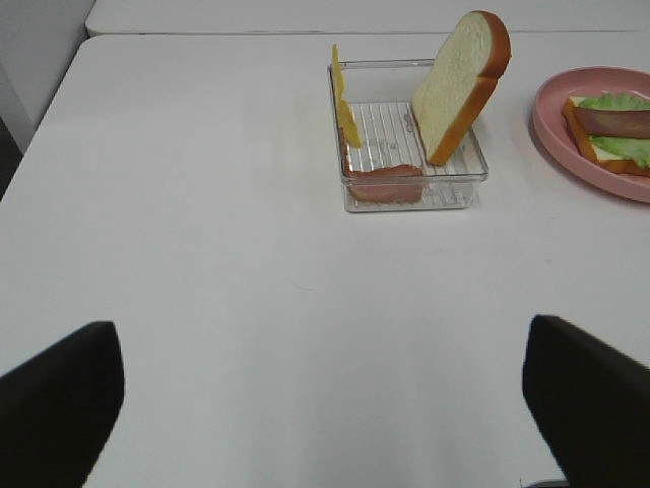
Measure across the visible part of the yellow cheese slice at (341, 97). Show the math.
Physical size ≈ 9.1 cm
Edge pixels: (332, 63), (354, 147)
Size in pixels = √((354 - 332)² + (147 - 63)²) = 87 px
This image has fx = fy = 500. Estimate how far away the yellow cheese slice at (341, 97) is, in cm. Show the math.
Depth = focal length × physical size / size in pixels = 500 × 9.1 / 87 = 52.3 cm
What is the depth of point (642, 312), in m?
0.412
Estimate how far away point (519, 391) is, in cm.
36.5
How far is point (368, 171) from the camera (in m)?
0.513
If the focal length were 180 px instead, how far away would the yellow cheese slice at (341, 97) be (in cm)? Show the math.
Depth = focal length × physical size / size in pixels = 180 × 9.1 / 87 = 18.8 cm
